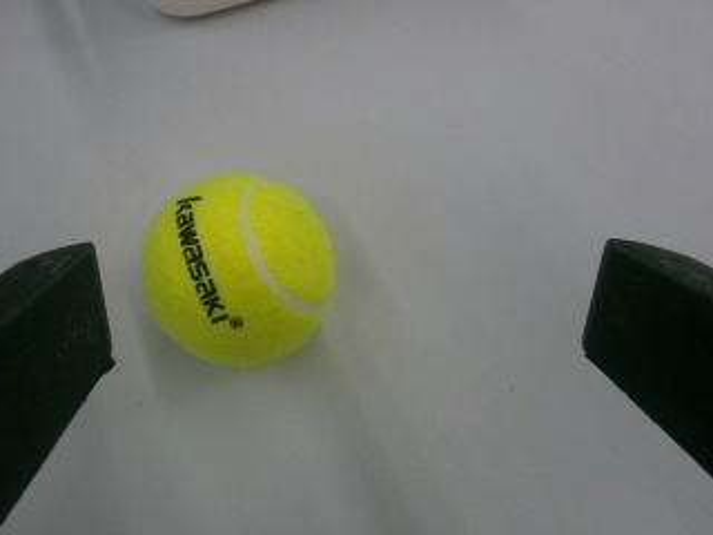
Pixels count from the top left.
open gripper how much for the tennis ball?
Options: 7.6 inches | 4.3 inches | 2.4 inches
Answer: 2.4 inches
